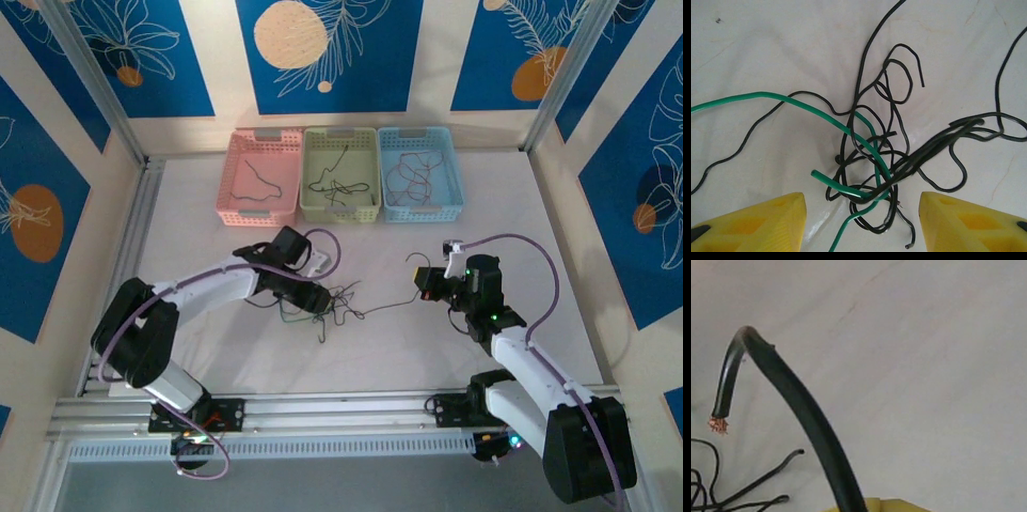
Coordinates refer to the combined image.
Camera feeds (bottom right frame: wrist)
The spot at (841, 303) is how far from the camera?
A) 0.08 meters
B) 0.30 meters
C) 0.15 meters
D) 0.04 meters
B)
Can you tell how far the spot at (737, 483) is from the camera?
A) 0.30 meters
B) 0.14 meters
A)
How far would I have to move to get from the spot at (714, 322) to the spot at (737, 483) in a straight line?
A) 0.08 meters
B) 0.13 meters
B)
What depth would a depth sensor at the camera report for the spot at (865, 491)?
A) 0.02 meters
B) 0.11 meters
C) 0.05 meters
D) 0.24 meters
D)
Please compute the straight-line distance between the spot at (749, 428) and the spot at (865, 491).
A) 0.19 meters
B) 0.38 meters
C) 0.10 meters
C)
Tell me the distance between the spot at (967, 283) and the spot at (799, 322).
A) 0.04 meters
B) 0.11 meters
C) 0.06 meters
B)
is the spot at (967, 283) further away than 0.4 meters from cam
A) Yes
B) No
B)
